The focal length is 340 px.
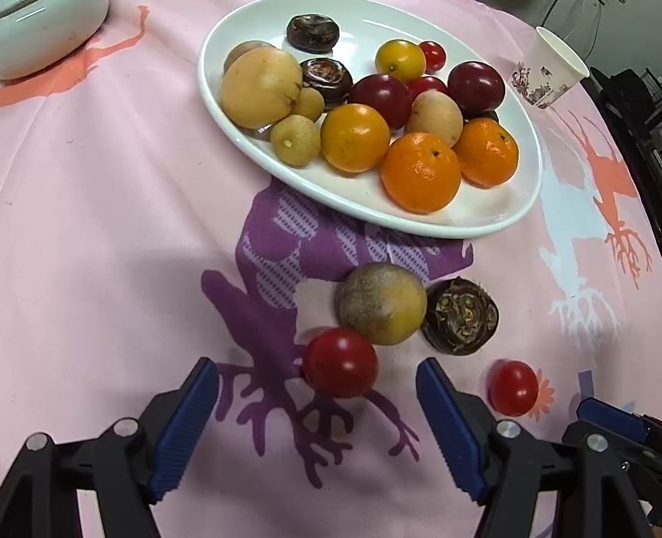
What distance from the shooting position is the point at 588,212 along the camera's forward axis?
250mm

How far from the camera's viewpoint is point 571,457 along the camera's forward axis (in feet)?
0.21

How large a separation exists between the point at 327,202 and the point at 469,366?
0.12 metres

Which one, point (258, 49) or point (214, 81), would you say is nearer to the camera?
point (258, 49)

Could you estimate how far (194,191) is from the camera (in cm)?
16.5

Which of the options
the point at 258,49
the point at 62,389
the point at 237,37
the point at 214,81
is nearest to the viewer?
the point at 62,389

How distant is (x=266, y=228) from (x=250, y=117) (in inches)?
2.26

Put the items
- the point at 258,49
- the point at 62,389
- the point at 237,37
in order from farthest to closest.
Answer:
the point at 237,37 > the point at 258,49 > the point at 62,389

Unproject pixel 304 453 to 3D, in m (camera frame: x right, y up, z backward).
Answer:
(-0.011, -0.083, -0.135)

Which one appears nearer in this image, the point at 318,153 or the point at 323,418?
the point at 323,418

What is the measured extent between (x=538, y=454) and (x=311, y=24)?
28.4 cm

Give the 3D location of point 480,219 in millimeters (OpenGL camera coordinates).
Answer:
(87, 29, -180)

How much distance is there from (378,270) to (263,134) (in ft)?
0.30

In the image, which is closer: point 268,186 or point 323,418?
point 323,418

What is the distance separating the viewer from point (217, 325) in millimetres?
145

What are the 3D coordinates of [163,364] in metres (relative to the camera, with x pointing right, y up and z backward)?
(-0.075, -0.043, -0.133)

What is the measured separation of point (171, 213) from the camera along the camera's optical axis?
0.15m

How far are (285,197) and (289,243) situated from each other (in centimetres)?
2.8

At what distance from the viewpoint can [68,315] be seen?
125 mm

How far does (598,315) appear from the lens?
0.21m

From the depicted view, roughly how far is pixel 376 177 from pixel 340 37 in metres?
0.15

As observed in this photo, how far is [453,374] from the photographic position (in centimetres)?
16.7

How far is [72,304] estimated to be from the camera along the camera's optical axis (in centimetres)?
12.8
